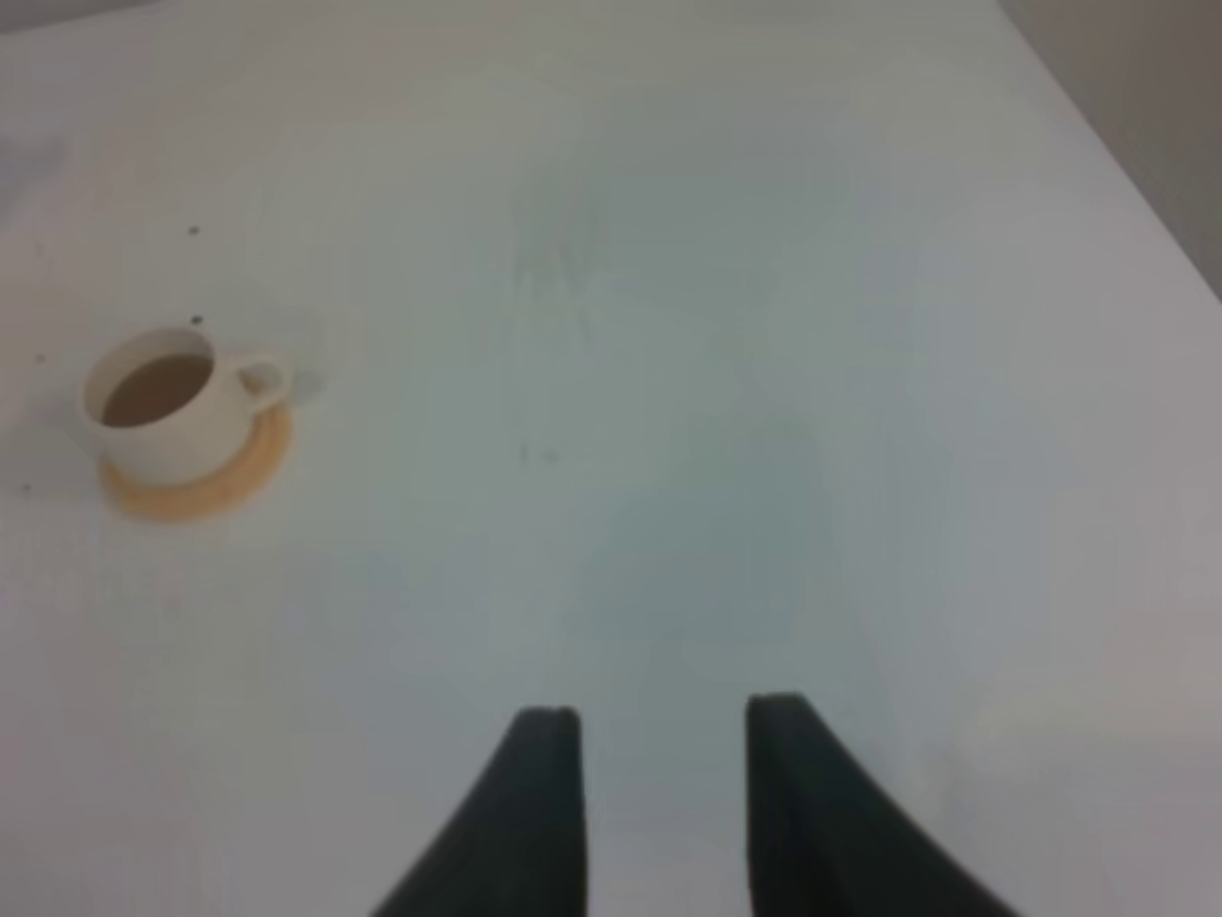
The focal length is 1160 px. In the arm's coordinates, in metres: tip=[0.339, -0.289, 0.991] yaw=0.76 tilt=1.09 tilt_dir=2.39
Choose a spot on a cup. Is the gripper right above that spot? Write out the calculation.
Cup: pixel (167, 405)
Spot straight below the gripper: below the image
Error right in the image ≈ -0.196 m
Error up in the image ≈ 0.267 m
Image right, in the arm's axes = (cos(yaw), sin(yaw)) = (cos(0.76), sin(0.76)) = (0.725, 0.689)
Image up, in the arm's axes = (-sin(yaw), cos(yaw)) = (-0.689, 0.725)
Move = error right × image right + error up × image up = -0.196 × (0.725, 0.689) + 0.267 × (-0.689, 0.725) = (-0.326, 0.059) m
New position = tip + move = (0.339, -0.289) + (-0.326, 0.059) = (0.013, -0.230) m
Distance to move = √((-0.326)² + 0.059²) = 0.331 m
Lined up (within 0.02 m)? 0.331 ≥ 0.02, so no
